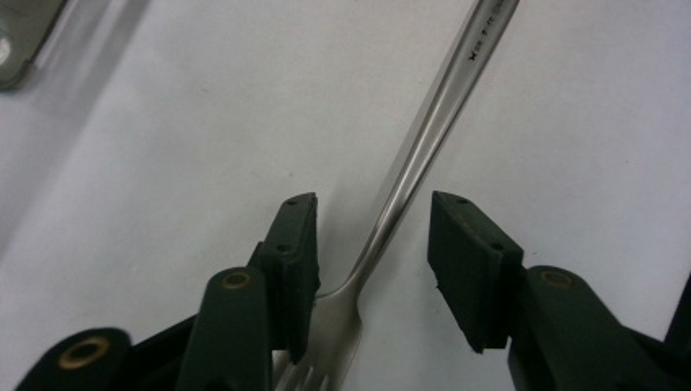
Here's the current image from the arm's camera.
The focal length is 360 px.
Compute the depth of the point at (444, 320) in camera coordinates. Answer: I'd estimate 12.3 cm.
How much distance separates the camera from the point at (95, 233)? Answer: Depth: 12.2 cm.
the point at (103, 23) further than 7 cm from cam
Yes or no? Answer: Yes
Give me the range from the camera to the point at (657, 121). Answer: The depth is 13.0 cm.
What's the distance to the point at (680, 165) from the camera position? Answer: About 12.9 cm.
